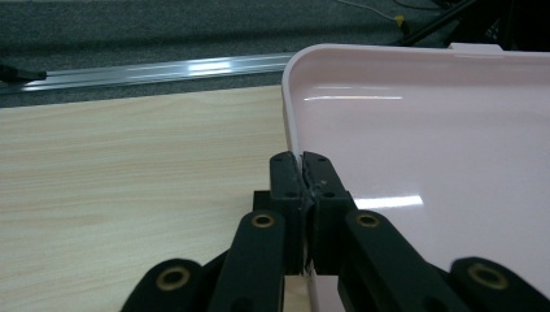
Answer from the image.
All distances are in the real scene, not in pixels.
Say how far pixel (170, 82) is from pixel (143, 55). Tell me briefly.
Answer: Looks like 203 millimetres.
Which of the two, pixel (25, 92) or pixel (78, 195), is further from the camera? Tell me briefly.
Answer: Looks like pixel (25, 92).
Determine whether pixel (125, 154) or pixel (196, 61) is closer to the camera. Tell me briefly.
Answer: Closer: pixel (125, 154)
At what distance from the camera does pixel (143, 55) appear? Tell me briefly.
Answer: It's roughly 1105 millimetres from the lens.
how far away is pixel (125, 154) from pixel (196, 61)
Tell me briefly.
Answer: Around 930 millimetres, point to point.
